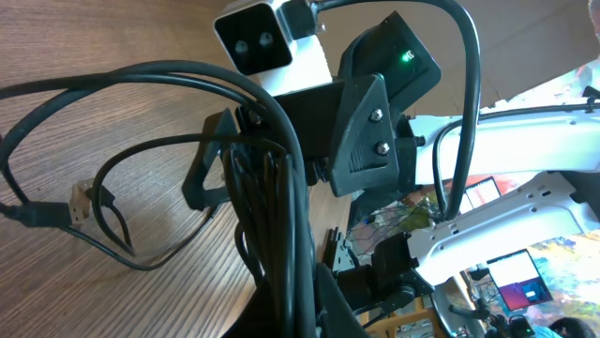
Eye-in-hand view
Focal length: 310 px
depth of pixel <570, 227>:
320 millimetres
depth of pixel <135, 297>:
245 millimetres
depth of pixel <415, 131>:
302 millimetres
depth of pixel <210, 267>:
322 millimetres
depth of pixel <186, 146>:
363 millimetres
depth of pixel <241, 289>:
347 millimetres
